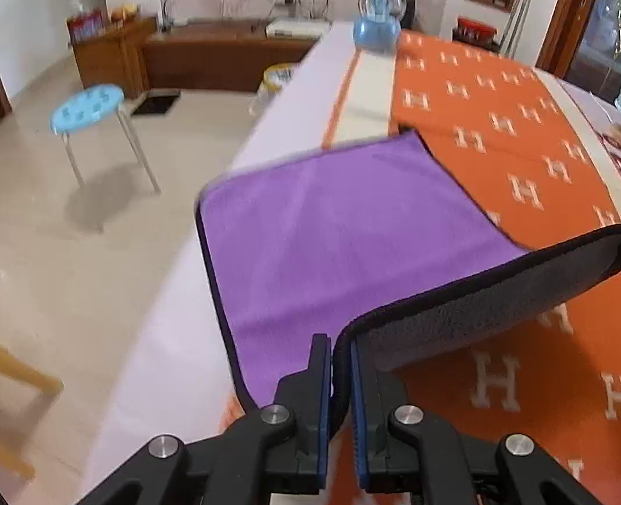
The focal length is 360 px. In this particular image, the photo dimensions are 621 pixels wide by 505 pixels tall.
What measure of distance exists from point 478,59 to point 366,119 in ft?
1.61

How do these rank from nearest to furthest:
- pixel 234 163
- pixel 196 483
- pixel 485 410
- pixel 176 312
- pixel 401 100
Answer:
pixel 196 483 < pixel 485 410 < pixel 176 312 < pixel 234 163 < pixel 401 100

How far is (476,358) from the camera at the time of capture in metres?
0.26

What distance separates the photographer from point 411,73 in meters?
0.59

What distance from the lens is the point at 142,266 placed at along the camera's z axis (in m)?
1.22

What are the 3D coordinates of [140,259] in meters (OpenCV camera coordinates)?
(-0.639, 0.024, 1.238)

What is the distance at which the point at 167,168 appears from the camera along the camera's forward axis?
1555 millimetres

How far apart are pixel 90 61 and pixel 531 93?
7.895 feet

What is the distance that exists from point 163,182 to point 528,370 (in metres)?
1.56

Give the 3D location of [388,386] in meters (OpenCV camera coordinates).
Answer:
(0.021, 0.036, 0.090)

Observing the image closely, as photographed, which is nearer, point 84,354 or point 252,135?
point 252,135

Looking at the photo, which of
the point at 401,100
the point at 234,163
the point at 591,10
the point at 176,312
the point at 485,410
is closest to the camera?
the point at 485,410

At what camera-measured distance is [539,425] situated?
221 mm

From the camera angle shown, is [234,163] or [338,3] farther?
[338,3]

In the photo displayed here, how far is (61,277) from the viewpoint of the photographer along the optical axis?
3.826 feet

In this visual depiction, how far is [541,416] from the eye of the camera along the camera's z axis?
22.6 centimetres

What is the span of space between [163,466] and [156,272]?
1.27m

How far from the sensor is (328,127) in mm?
451

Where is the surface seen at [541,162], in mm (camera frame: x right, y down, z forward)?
(343, -136, 444)

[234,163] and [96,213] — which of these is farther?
[96,213]

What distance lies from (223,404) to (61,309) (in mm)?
1215

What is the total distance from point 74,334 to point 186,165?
35.76 inches

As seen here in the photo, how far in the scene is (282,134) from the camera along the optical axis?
43.9 cm
